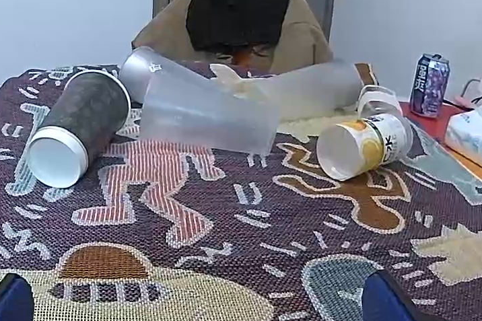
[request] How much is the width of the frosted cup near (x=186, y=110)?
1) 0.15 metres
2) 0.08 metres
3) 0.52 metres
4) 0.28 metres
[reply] 2)
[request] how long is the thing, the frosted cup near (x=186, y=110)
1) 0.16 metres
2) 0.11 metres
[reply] 1)
